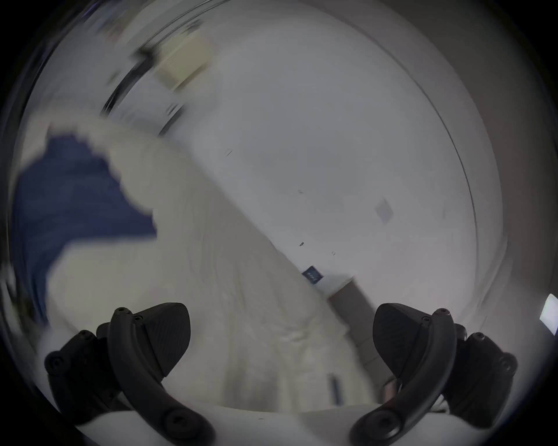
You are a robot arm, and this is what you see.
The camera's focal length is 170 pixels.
Measured from the camera, the point at (x=272, y=329) is 0.50 metres away.
From where the picture was taken, the point at (x=243, y=176) is about 1.26 metres away.
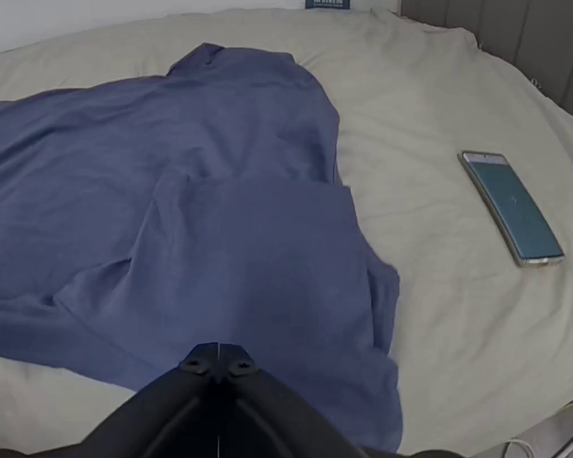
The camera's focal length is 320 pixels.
Measured from the camera, the point at (x=349, y=310) is 0.21 metres away.
From where the picture was taken, the point at (x=288, y=211) is about 0.25 metres away.
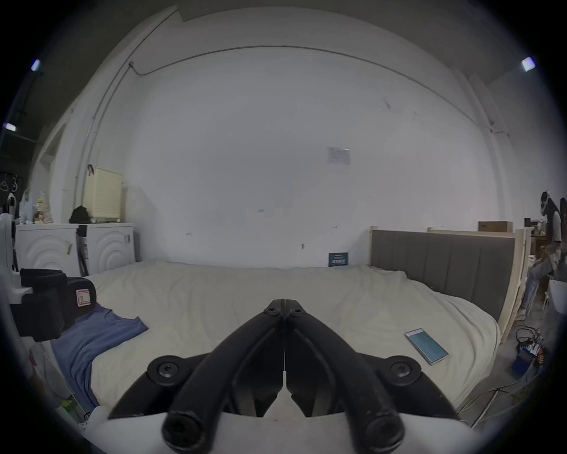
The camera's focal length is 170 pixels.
Measured from the camera, the point at (x=359, y=244) is 1.37 metres away.
From where the picture was taken, the point at (x=343, y=325) is about 0.50 metres away.
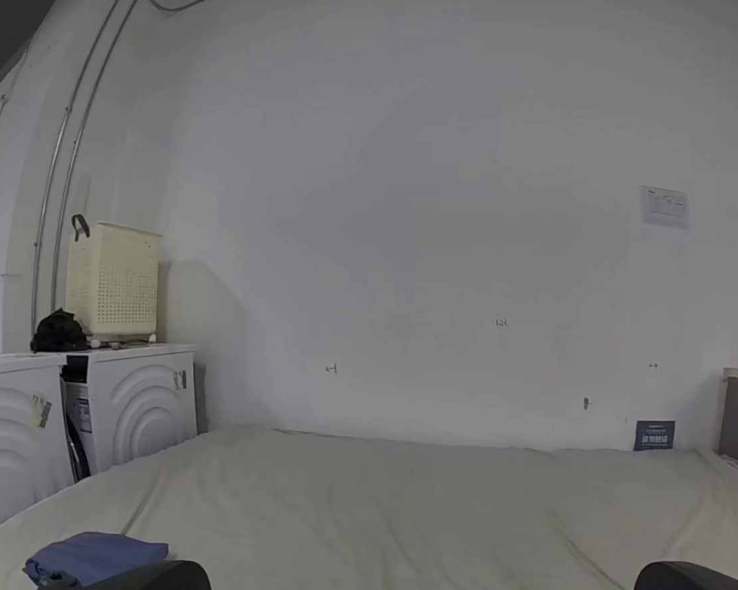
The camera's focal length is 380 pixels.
Measured from the camera, the point at (x=141, y=487) is 0.77 metres away.
From where the picture was taken, the point at (x=597, y=71) is about 1.33 metres away.
